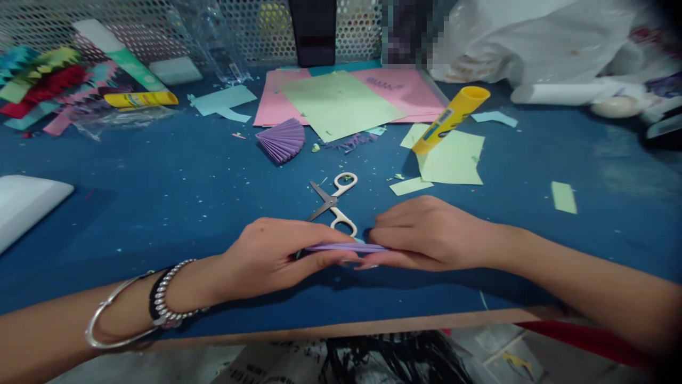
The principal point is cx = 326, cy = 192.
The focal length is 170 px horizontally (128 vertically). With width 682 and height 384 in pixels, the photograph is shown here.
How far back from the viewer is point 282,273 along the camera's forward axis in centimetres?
11.6

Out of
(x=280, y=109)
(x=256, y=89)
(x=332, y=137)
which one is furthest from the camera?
(x=256, y=89)

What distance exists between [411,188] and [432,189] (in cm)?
2.7

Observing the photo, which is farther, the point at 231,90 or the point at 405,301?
the point at 231,90

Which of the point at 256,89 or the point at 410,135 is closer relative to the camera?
the point at 410,135

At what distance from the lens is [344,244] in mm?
122

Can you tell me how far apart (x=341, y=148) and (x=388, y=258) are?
0.640 ft

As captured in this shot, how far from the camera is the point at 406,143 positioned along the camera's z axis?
24.8 centimetres

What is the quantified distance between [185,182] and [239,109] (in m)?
0.189

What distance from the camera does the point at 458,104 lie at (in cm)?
15.9

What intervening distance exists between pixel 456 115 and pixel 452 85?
252mm

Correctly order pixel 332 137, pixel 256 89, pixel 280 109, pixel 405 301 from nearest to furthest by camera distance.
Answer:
pixel 405 301 → pixel 332 137 → pixel 280 109 → pixel 256 89

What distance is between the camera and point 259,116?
279 mm

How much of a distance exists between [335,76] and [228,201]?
370mm

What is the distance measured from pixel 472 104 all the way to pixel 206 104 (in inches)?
15.49

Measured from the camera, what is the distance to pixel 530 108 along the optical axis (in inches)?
11.17

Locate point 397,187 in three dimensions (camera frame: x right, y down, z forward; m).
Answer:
(0.090, -0.008, 0.213)

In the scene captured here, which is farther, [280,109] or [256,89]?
[256,89]

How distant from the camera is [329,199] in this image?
20.3 cm

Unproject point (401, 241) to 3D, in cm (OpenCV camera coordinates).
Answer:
(5.1, 4.5, 11.4)

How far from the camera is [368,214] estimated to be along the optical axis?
0.194 m

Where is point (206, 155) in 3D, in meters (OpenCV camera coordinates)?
(-0.176, -0.070, 0.243)

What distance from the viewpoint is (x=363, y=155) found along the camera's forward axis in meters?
0.240
